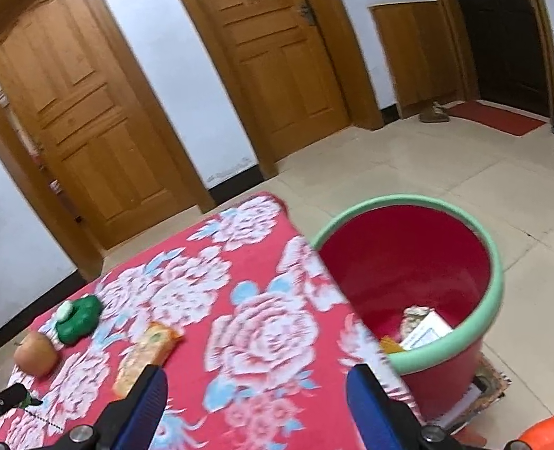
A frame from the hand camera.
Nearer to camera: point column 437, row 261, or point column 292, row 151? Checking point column 437, row 261 against point column 292, row 151, the one with less depth is point column 437, row 261.
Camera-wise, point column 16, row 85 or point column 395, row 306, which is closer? Between point column 16, row 85 and point column 395, row 306, the one that comes first in depth is point column 395, row 306.
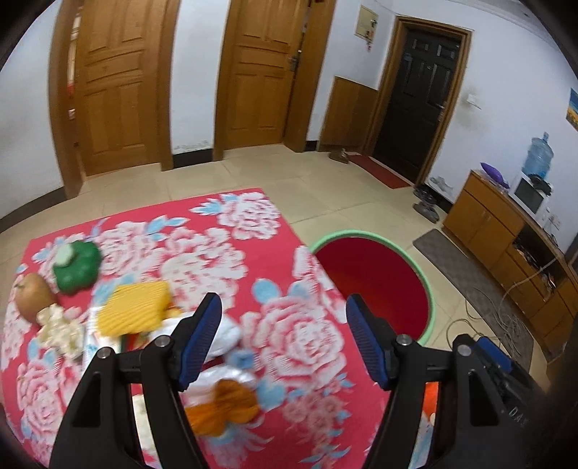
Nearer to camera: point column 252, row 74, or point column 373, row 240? Checking point column 252, row 74 against point column 373, row 240, the one with less depth is point column 373, row 240.
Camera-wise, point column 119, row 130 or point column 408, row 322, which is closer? Between point column 119, row 130 and point column 408, row 322, the one that comes first in depth is point column 408, row 322.
